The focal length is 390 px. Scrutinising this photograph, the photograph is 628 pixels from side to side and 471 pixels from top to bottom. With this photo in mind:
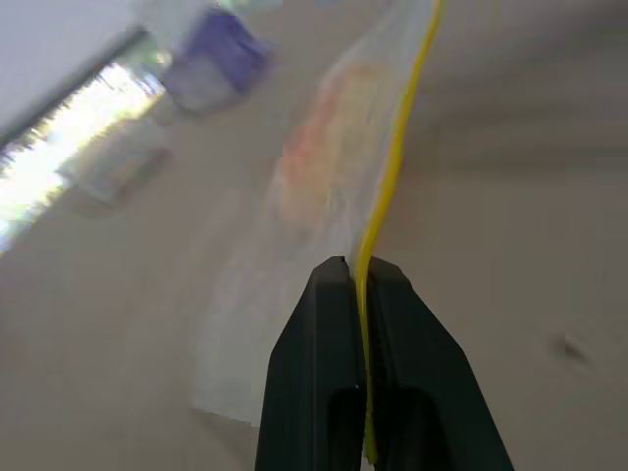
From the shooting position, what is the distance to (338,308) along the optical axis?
72 mm

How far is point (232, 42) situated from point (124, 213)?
22.8 cm

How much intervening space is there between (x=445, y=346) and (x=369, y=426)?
0.02m

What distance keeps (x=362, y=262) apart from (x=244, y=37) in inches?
17.84

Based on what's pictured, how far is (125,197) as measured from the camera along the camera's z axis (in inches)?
14.71

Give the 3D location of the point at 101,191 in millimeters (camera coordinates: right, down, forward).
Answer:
(-220, -49, 397)

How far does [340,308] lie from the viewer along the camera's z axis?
0.235ft

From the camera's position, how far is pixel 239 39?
0.44 metres

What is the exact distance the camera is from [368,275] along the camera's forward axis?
0.263 feet

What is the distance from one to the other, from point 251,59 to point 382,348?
1.523 ft

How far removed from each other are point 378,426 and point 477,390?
0.060ft

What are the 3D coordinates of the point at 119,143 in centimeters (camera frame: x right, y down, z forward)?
(-21.5, -10.5, 42.2)

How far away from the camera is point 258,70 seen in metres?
0.43

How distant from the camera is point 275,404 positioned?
0.193ft

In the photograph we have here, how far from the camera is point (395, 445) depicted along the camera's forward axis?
0.06m

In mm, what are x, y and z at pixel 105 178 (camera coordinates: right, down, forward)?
(-213, -62, 391)

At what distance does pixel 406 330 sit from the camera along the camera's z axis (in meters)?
0.07
